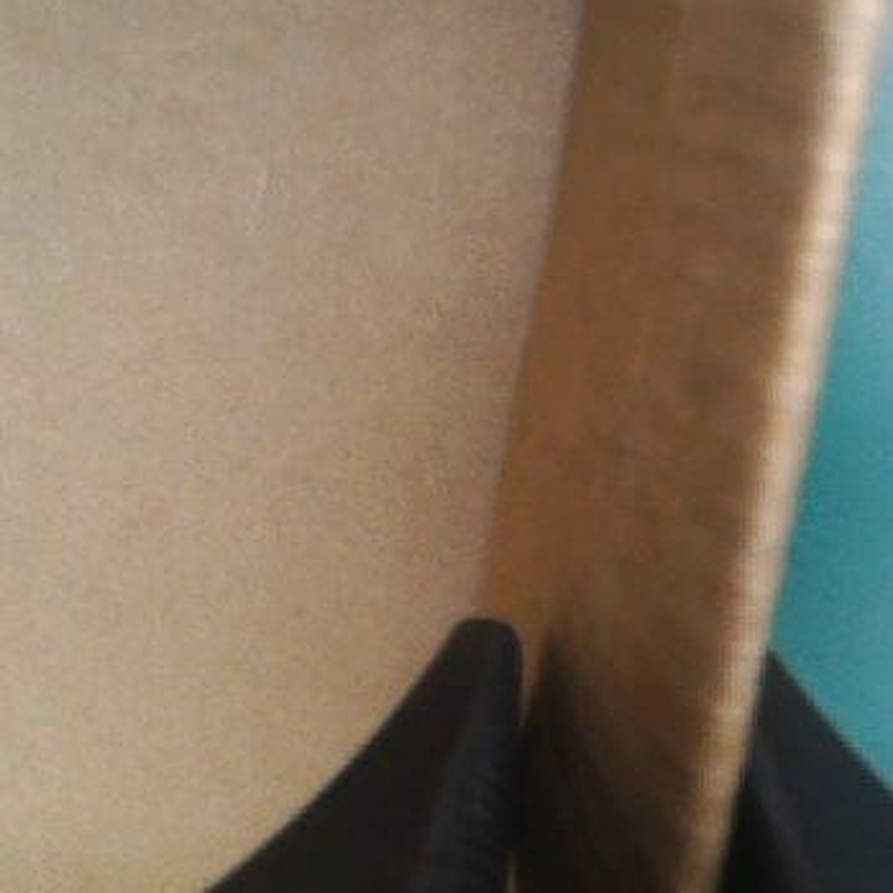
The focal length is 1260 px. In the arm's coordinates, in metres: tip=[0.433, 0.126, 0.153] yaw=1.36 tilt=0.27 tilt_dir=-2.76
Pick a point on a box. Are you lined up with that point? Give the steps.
Box: at (313, 229)
Where the gripper would land: (670, 534)
Offset right in the image ≈ -0.055 m
Offset up in the image ≈ 0.043 m
Image right, in the arm's axes = (cos(yaw), sin(yaw)) = (cos(1.36), sin(1.36)) = (0.209, 0.978)
Image up, in the arm's axes = (-sin(yaw), cos(yaw)) = (-0.978, 0.209)
Move = offset right × image right + offset up × image up = -0.055 × (0.209, 0.978) + 0.043 × (-0.978, 0.209) = (-0.054, -0.045) m
New position = tip + move = (0.433, 0.126) + (-0.054, -0.045) = (0.379, 0.081) m
Length of the move = √((-0.054)² + (-0.045)²) = 0.070 m
Lined up (within 0.02 m)? 0.070 ≥ 0.02, so no
